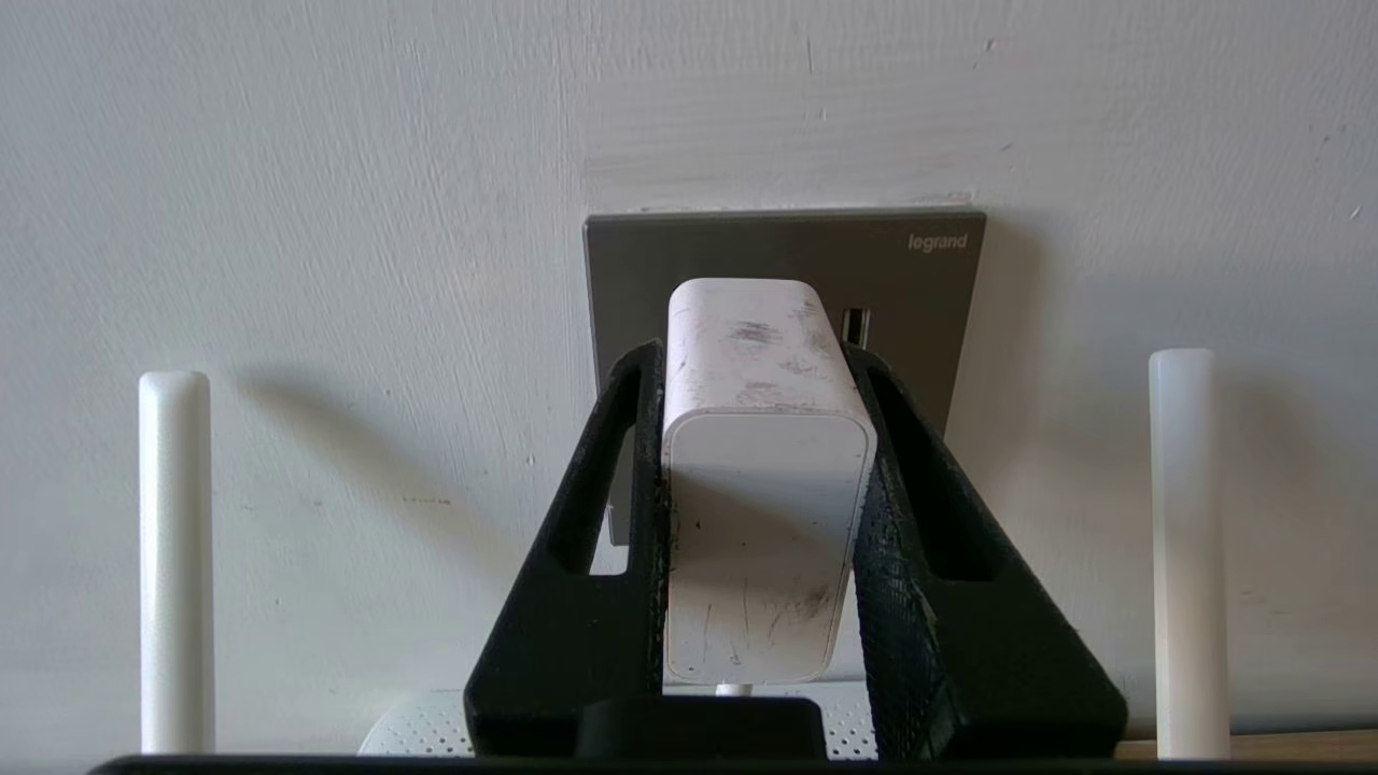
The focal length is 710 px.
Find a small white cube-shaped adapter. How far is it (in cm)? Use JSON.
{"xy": [768, 445], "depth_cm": 9.6}
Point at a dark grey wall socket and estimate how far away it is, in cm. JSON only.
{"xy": [883, 259], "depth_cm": 16.4}
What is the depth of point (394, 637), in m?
0.226
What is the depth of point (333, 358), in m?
0.179
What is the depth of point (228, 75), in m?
0.147
